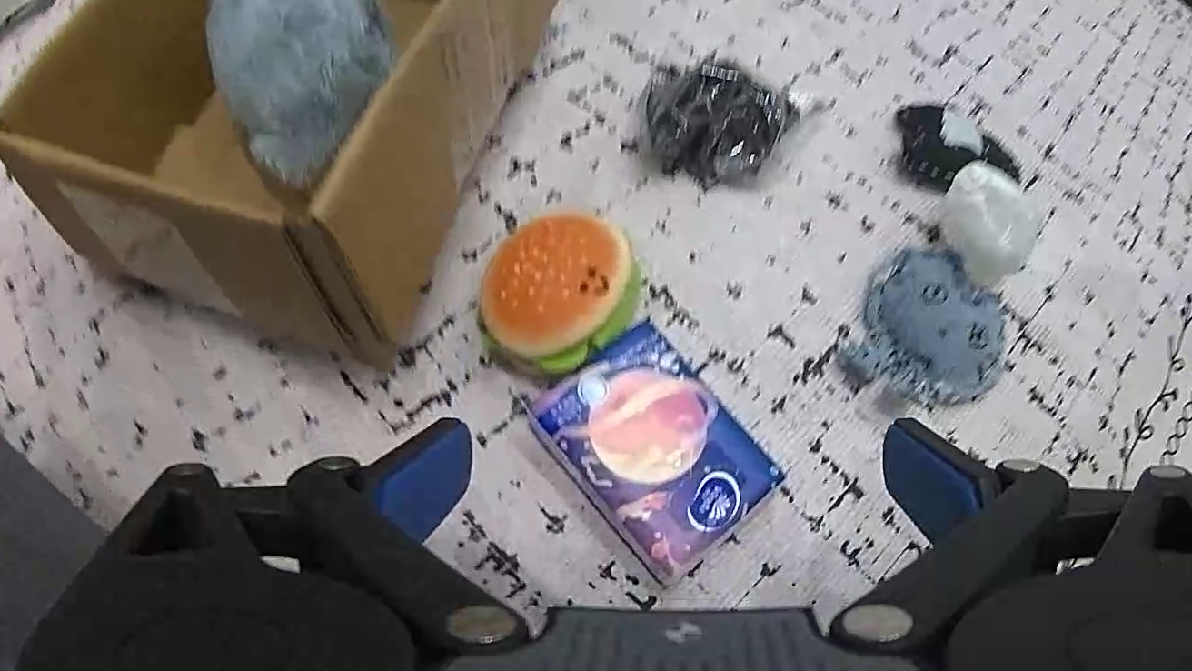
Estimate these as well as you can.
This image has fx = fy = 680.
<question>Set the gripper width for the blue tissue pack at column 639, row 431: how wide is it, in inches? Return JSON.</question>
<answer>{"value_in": 3}</answer>
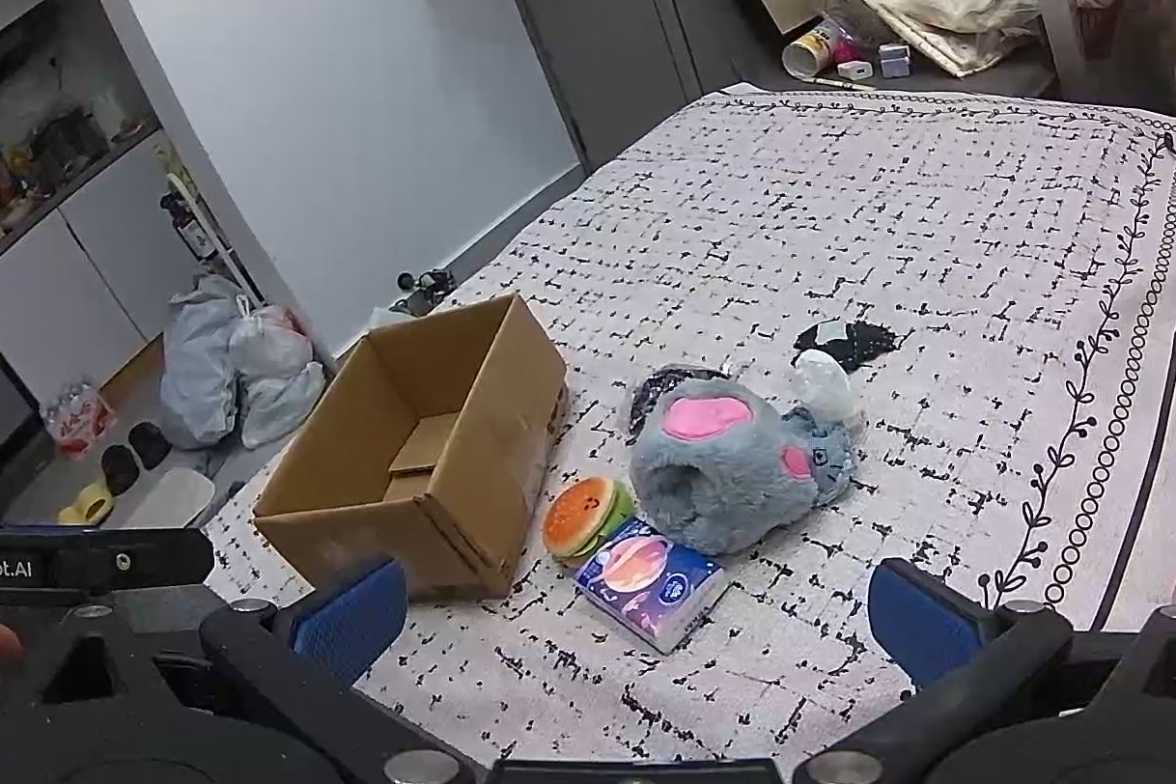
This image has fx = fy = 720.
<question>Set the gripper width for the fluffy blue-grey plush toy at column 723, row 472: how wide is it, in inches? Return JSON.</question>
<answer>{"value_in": 4}</answer>
